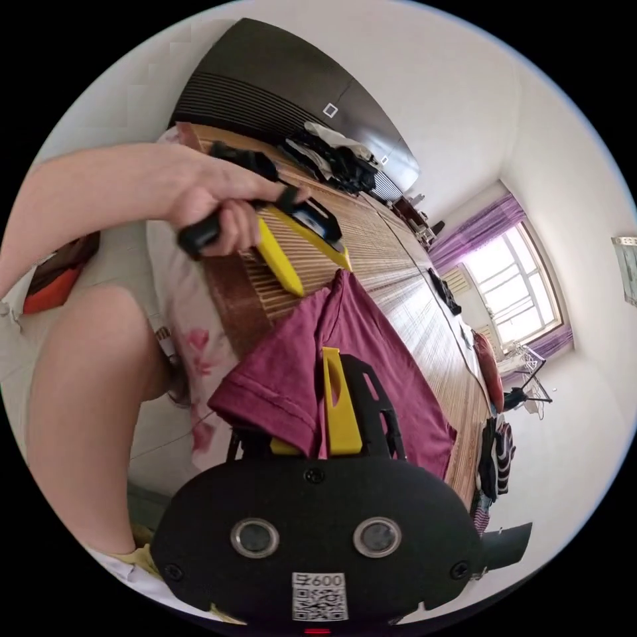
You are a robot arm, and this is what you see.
camera to pixel 471,281 distance pls
1. 2074 mm
2. 3200 mm
Answer:
2
Need depth of pixel 473,357 from the camera.
1. 299 mm
2. 577 mm
3. 1112 mm
4. 155 mm
Answer:
3
Judging from the image, how far is pixel 184,259 from pixel 479,313?
1. 1401 mm
2. 2619 mm
3. 9157 mm
4. 4897 mm
Answer:
4
Of pixel 479,313 and pixel 184,259, which sits deeper in the scene?
1. pixel 479,313
2. pixel 184,259
Answer:
1
